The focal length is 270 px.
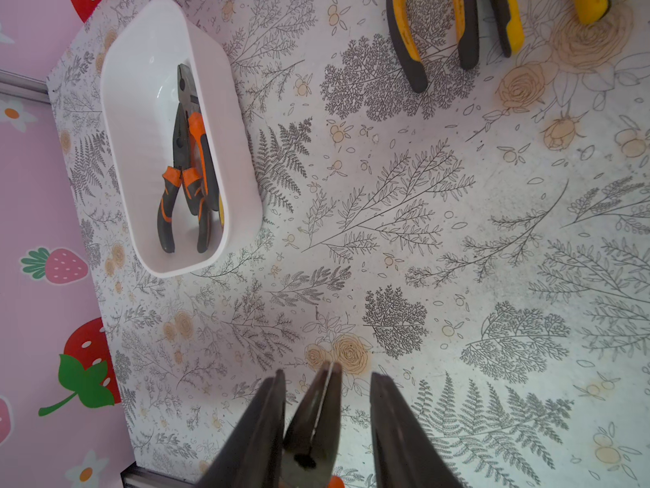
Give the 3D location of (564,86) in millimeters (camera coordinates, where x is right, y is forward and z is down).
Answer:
(160, 181, -99)

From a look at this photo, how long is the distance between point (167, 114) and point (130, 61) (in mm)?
61

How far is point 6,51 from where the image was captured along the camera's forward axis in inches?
18.43

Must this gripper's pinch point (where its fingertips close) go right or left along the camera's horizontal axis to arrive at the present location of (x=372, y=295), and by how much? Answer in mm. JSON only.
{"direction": "right", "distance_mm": 45}

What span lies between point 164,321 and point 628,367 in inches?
20.56

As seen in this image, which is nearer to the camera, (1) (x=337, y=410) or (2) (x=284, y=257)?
(1) (x=337, y=410)

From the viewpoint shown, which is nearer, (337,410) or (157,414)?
(337,410)

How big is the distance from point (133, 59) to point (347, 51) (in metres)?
0.261

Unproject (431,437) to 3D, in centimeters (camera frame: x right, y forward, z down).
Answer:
(9.7, 25.3, 16.5)

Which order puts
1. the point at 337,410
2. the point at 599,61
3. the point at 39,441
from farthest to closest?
the point at 39,441 → the point at 599,61 → the point at 337,410

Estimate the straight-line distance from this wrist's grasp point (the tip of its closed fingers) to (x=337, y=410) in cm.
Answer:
0.6

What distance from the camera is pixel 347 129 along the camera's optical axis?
25.5cm

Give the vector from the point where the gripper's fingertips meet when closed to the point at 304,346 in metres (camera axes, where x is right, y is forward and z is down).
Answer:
(-0.024, 0.212, 0.058)

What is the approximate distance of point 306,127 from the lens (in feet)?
0.900

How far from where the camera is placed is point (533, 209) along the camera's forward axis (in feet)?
0.648

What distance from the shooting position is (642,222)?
17.2 centimetres

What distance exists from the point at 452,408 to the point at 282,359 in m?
0.182

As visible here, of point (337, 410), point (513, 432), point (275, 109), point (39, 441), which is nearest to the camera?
point (337, 410)

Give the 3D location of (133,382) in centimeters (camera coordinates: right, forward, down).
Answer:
(-34.9, 50.0, 23.4)

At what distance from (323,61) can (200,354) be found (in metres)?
0.386

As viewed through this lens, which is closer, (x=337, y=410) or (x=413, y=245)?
(x=337, y=410)

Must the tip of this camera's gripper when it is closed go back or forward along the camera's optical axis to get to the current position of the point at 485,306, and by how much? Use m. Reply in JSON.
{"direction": "forward", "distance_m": 0.123}

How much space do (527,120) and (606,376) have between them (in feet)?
0.571

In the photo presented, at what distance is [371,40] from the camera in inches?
9.26

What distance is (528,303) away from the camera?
206mm

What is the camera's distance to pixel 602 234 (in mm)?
182

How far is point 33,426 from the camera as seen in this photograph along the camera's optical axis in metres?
0.472
